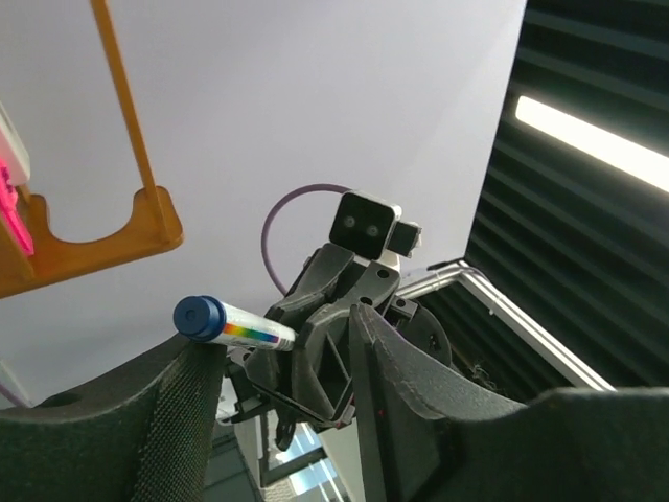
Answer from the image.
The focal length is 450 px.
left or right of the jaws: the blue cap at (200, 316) left
